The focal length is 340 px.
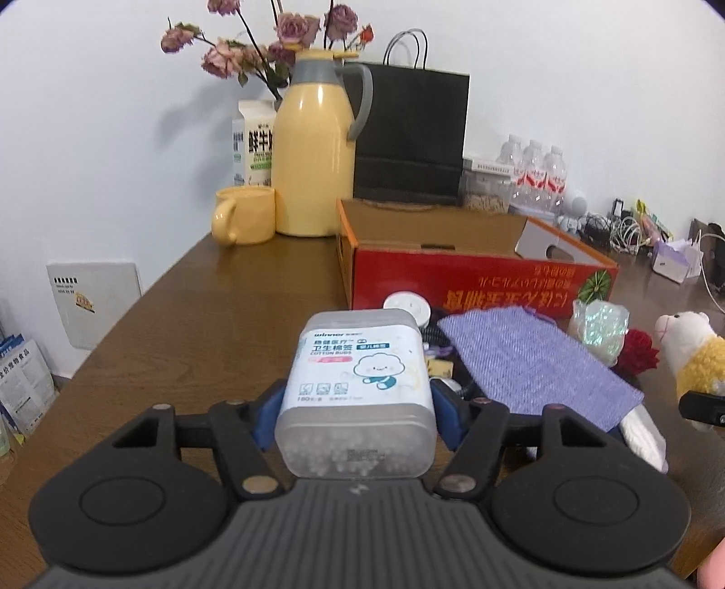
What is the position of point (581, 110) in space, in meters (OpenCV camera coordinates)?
(0.597, -0.519, 0.656)

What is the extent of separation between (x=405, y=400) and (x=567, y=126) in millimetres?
928

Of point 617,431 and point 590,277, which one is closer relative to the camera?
point 617,431

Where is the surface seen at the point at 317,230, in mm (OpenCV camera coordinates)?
(-68, -115, 530)

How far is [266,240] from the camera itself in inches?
20.17

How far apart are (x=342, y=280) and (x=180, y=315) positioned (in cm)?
18.8

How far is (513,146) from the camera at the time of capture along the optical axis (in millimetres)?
693

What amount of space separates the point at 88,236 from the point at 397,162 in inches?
35.27

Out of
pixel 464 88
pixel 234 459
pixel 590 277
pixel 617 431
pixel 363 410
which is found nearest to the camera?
pixel 234 459

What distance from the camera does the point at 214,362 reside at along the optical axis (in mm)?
249

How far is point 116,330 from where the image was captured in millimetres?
270

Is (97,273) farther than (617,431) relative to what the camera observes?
Yes

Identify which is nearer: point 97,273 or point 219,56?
point 219,56

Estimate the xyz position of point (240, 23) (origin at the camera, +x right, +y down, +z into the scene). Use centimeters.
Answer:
(-27.7, -64.8, 54.8)

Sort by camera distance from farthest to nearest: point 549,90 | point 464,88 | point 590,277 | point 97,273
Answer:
point 97,273
point 549,90
point 464,88
point 590,277

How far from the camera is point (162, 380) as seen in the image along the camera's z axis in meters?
0.222

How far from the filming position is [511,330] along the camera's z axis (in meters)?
0.243

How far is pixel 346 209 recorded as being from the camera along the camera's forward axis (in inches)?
18.98

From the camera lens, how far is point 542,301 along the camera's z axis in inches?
12.92

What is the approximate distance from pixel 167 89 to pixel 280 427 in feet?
2.864

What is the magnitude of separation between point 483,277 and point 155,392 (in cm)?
29.5

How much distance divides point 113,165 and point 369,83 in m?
0.720

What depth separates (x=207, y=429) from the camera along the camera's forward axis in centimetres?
8.9
